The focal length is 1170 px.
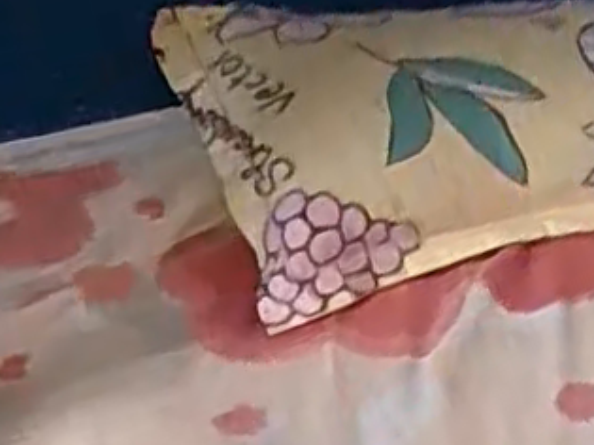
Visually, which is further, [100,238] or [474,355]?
[100,238]

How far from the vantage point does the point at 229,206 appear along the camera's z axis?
1.094 m

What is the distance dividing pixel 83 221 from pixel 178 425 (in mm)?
312

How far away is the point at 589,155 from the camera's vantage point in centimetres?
114.6

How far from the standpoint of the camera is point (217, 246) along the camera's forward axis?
1093mm

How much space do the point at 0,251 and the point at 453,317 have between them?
1.462 ft

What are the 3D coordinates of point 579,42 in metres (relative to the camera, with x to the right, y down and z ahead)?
(0.290, -0.185, 1.182)

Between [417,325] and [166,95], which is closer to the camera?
[417,325]

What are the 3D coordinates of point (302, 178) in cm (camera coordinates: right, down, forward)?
(0.5, -4.0, 106.2)

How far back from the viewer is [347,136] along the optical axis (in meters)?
1.067

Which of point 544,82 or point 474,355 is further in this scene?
point 544,82

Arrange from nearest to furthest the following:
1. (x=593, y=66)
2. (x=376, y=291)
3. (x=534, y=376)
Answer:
(x=534, y=376) < (x=376, y=291) < (x=593, y=66)

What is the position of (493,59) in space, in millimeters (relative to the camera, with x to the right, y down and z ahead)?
(194, -162, 1149)

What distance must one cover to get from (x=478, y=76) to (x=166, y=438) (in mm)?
473

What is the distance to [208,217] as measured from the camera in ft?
3.666

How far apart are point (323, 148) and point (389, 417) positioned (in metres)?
0.279

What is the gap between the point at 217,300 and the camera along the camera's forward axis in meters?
1.039

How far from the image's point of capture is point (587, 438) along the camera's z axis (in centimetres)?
87.4

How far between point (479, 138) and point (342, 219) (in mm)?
170

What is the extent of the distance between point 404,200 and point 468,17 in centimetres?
23.4

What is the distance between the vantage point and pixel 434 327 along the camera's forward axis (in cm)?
101.9

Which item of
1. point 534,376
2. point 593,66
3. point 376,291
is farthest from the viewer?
point 593,66

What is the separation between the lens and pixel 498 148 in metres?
1.109
